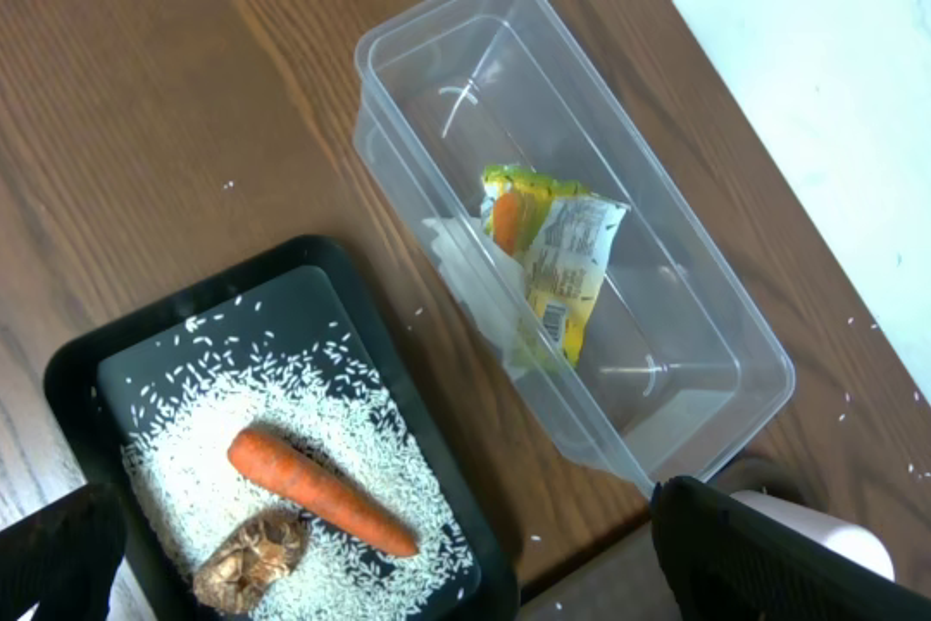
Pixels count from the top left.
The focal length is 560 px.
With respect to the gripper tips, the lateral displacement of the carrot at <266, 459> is 73 millimeters left.
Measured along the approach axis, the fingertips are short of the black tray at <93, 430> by 198 millimeters.
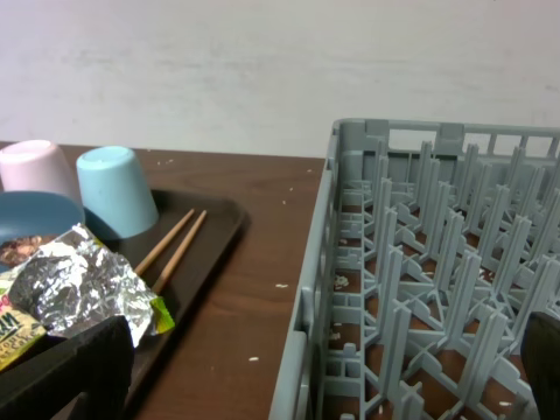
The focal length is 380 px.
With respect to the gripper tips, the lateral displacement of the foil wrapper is 175 millimeters left.
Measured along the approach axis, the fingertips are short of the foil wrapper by 141 millimeters.
